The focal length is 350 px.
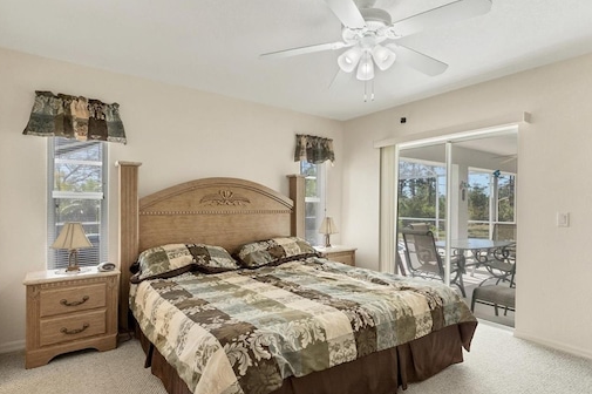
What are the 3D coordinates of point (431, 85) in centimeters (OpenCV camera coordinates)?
(143, -118, 380)

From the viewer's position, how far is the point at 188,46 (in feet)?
9.56

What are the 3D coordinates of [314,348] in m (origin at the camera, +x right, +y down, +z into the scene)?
(0.11, 0.86, 1.96)

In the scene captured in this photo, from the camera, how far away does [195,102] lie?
397cm

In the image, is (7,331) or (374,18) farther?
(7,331)

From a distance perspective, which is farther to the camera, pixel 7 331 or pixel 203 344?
pixel 7 331

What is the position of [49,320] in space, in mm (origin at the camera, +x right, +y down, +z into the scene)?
(-1924, 968, 2693)

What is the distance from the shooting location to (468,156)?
4054 millimetres

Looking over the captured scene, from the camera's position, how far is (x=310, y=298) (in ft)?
8.25

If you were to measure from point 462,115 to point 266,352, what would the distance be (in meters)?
3.32

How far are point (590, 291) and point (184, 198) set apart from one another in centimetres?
380

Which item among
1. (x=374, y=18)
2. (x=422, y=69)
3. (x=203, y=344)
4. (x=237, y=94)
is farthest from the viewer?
(x=237, y=94)

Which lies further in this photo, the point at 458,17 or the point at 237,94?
the point at 237,94

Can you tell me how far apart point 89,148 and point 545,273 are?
4416 mm

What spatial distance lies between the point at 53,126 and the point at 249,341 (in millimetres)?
2657

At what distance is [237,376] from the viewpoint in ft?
5.41

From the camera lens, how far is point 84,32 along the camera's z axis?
8.86 feet

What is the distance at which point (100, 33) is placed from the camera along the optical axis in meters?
2.72

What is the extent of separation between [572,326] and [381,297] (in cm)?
188

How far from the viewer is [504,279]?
3.67 meters

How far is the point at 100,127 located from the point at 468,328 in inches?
145

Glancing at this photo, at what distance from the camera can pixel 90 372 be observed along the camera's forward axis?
8.45 ft

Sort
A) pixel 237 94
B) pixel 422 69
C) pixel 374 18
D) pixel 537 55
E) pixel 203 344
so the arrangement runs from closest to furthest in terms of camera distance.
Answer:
pixel 203 344
pixel 374 18
pixel 422 69
pixel 537 55
pixel 237 94
